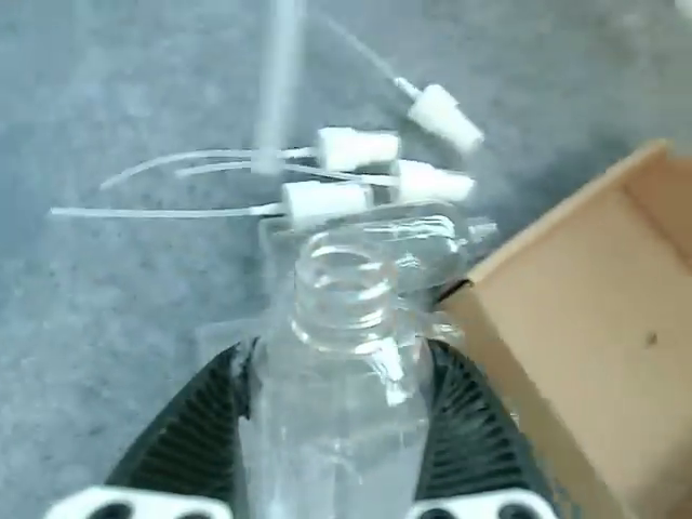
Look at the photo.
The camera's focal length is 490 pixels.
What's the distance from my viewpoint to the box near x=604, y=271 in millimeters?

269

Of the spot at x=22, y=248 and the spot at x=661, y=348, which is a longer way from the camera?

spot at x=661, y=348

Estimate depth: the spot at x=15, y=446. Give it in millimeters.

186

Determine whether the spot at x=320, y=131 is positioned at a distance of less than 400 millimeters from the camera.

yep

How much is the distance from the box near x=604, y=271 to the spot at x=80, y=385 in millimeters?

262

